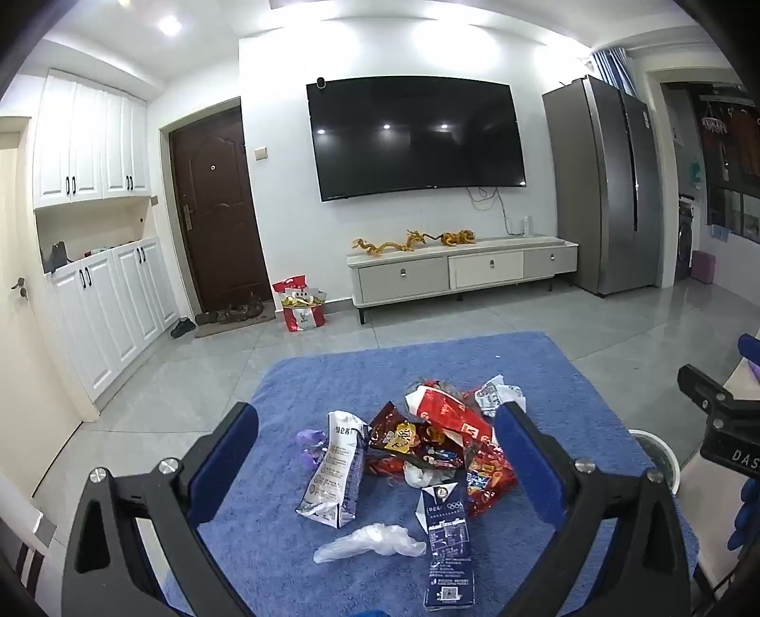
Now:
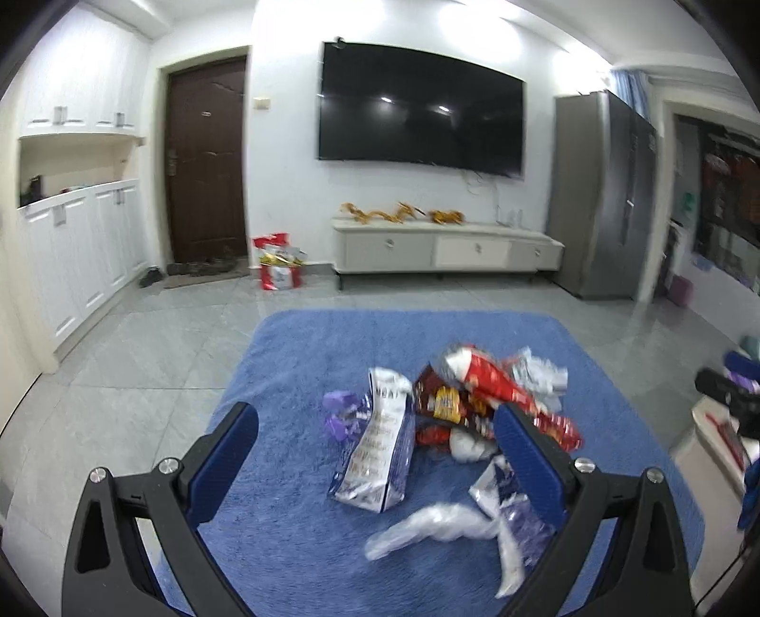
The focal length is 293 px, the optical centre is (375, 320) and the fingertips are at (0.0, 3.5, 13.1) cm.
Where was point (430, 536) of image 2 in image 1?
[372, 550]
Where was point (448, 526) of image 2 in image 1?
[383, 542]
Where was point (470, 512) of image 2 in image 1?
[401, 533]
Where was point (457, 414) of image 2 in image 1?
[408, 446]
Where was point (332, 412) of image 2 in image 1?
[304, 447]
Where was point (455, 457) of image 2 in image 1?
[409, 484]
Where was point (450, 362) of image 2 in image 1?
[407, 399]
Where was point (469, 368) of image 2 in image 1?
[419, 404]
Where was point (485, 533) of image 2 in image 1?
[410, 551]
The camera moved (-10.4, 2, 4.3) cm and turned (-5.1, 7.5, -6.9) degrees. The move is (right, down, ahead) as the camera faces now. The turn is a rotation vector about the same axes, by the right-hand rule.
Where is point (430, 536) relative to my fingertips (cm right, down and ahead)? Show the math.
Same point in image 1: (372, 550)
Lens distortion: too large to triangulate
Depth ≈ 19.9 cm
Right of the camera ≈ 4.7 cm
Down from the camera ≈ 18.8 cm
From the fingertips = (right, down, depth) − fingertips = (4.7, 18.8, 19.9) − (0.0, 3.5, 13.1) = (4.7, 15.3, 6.8) cm
Is that point where the fingertips would close? no
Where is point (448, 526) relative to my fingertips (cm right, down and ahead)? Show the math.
Same point in image 1: (383, 542)
Lens distortion: too large to triangulate
Depth ≈ 18.5 cm
Right of the camera ≈ 5.8 cm
Down from the camera ≈ 16.4 cm
From the fingertips = (right, down, depth) − fingertips = (5.8, 16.4, 18.5) − (0.0, 3.5, 13.1) = (5.8, 12.9, 5.4) cm
Is that point where the fingertips would close? no
